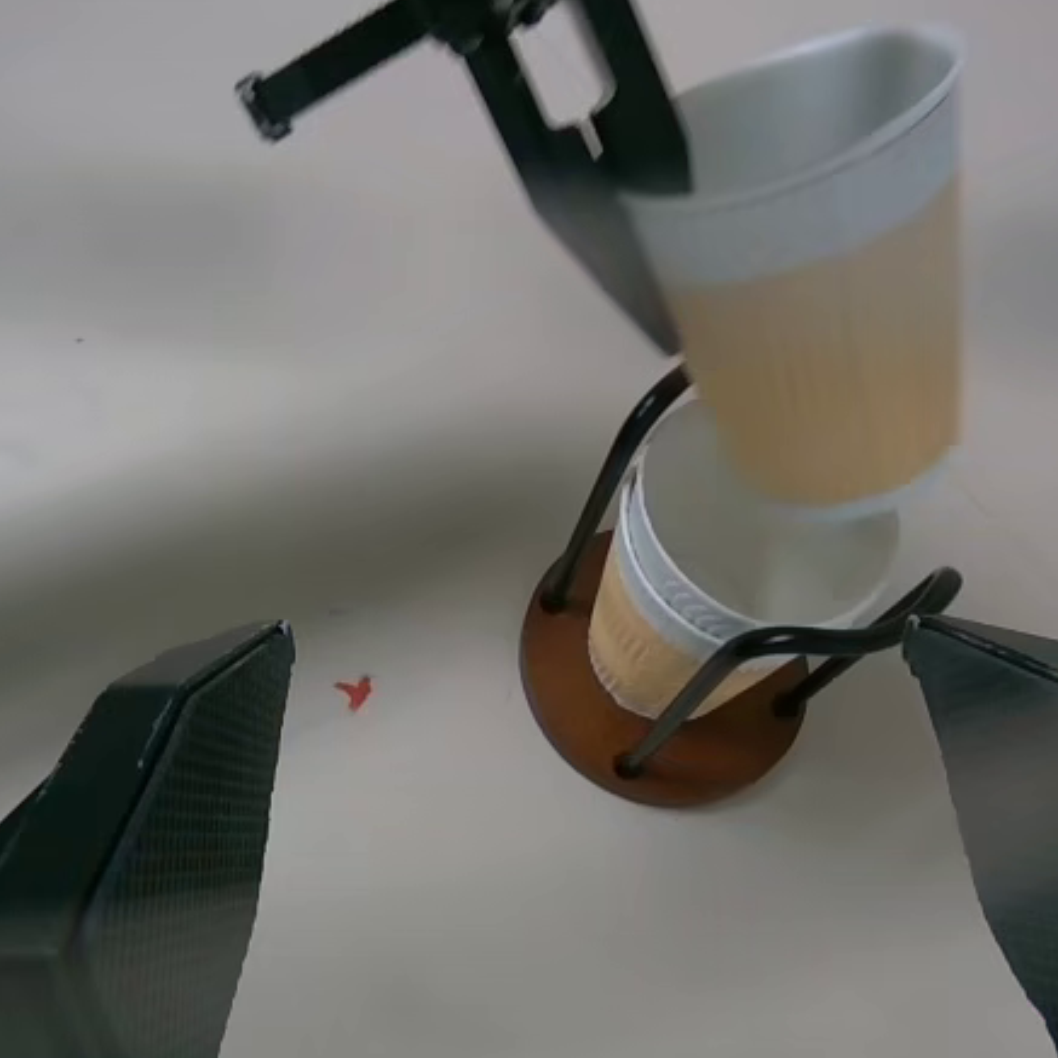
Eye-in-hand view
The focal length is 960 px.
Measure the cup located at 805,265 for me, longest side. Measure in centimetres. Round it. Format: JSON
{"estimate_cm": 10}
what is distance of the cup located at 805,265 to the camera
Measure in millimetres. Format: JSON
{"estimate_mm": 179}
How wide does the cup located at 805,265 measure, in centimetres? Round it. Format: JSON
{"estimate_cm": 6}
